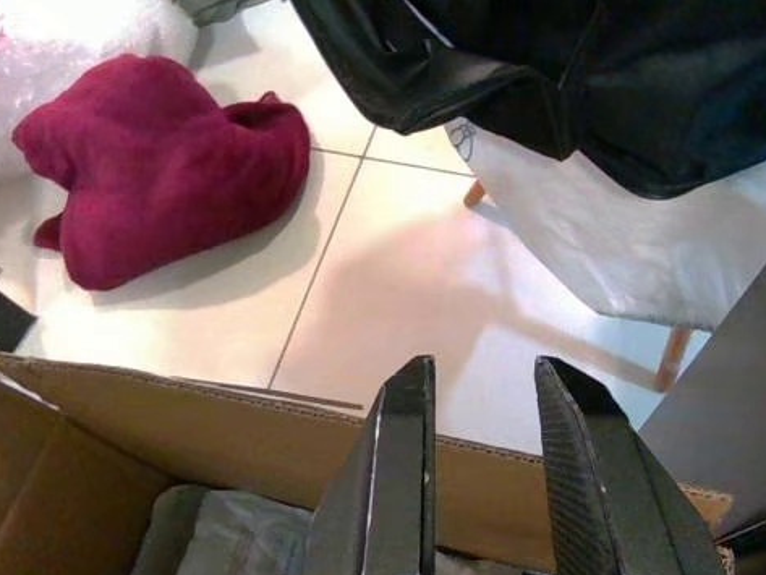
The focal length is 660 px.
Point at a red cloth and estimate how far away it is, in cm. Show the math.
Position in the image: (169, 175)
Edge pixels: (119, 57), (198, 252)
Size in pixels = √((198 - 119)² + (252 - 57)²) = 210 px
Real size ≈ 25.8 cm
Depth = focal length · real size / size in pixels = 660 · 25.8 / 210 = 81.1 cm
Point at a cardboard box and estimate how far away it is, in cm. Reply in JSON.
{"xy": [44, 464], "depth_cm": 44.4}
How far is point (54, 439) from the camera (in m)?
0.448
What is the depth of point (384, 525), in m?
0.072
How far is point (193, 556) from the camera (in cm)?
51.1
